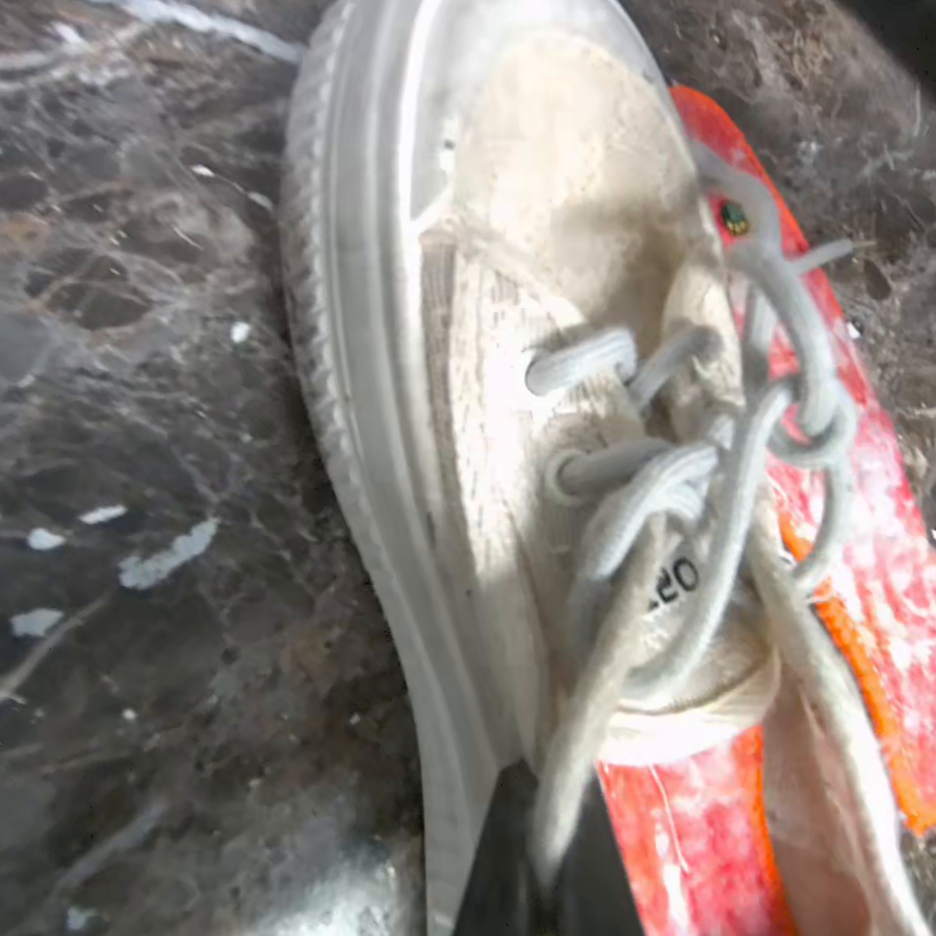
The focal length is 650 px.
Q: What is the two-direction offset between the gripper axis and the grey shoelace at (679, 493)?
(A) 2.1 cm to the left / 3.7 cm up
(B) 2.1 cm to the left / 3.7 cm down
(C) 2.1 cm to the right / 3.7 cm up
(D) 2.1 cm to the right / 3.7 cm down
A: C
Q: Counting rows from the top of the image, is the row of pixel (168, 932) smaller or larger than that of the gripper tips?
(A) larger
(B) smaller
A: A
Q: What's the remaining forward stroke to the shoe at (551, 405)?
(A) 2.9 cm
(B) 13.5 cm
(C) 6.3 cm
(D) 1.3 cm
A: A
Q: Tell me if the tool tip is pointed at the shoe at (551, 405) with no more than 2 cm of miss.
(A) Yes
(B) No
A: B
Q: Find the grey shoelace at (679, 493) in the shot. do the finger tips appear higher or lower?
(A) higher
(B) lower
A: B
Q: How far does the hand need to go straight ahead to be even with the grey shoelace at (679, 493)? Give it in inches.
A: 0.7 in.
